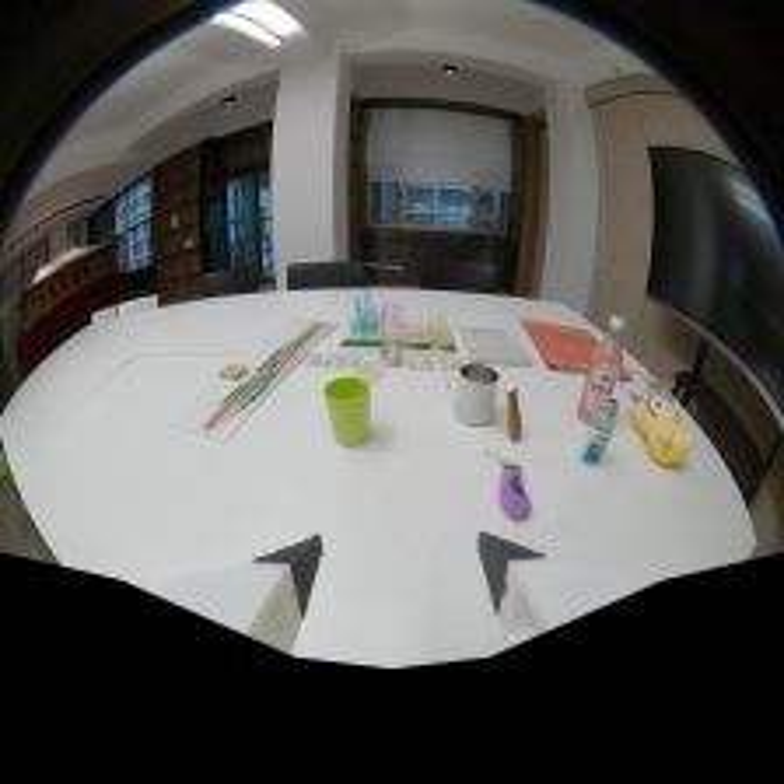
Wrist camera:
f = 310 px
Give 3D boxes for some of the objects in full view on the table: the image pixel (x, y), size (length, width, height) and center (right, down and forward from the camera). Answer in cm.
1. purple eggplant toy: [516, 502]; [11.1, 4.1, 3.4]; [15.6, 12.8, 38.4] cm

